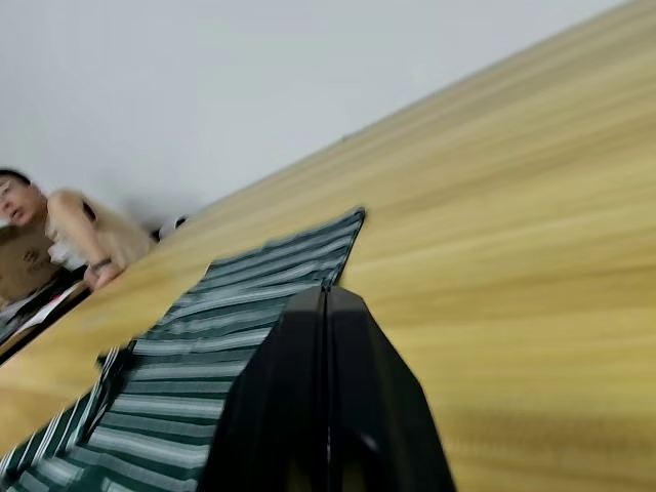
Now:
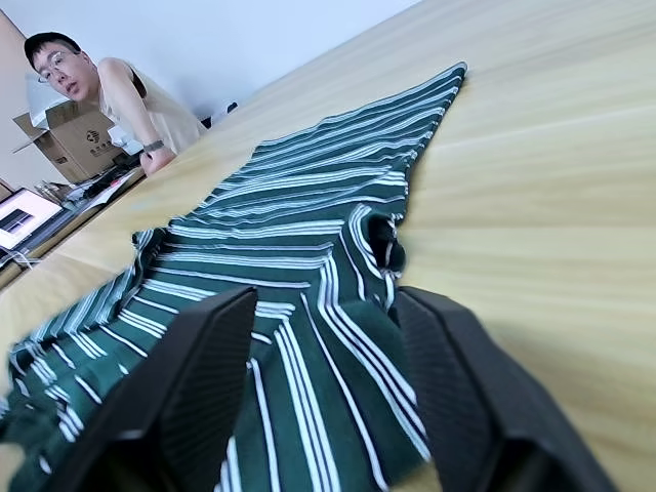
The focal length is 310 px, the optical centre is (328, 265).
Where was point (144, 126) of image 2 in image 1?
[93, 248]
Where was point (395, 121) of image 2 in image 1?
[320, 247]
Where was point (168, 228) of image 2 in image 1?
[130, 348]
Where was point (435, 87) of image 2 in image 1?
[345, 221]
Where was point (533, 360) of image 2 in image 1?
hidden
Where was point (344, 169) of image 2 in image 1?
[286, 287]
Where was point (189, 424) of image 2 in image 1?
on the gripper
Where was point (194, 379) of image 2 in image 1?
on the gripper
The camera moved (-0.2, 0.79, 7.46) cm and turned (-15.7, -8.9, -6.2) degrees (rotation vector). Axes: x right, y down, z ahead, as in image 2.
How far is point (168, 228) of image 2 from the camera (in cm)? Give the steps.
Match in image 1: (130, 348)
Lens distortion: small
Corrected for the turn = (130, 348) rotated by (15.7, 8.9, 6.2) degrees = (193, 241)
Disparity in x = 193 − 168 = 25 px
Pixels from centre = 193 − 328 = -135 px
Depth = (focal length × move right − pixels from centre × move ahead) / disparity = (310 × (-0.2) − (-135) × 7.46) / 25 = (-62 − (-1007.1)) / 25 = 945.1 / 25 = 37.8 cm
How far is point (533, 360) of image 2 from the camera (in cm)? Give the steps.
Match in image 1: hidden, so can't triangulate
Depth by eye ≈ 10.7 cm
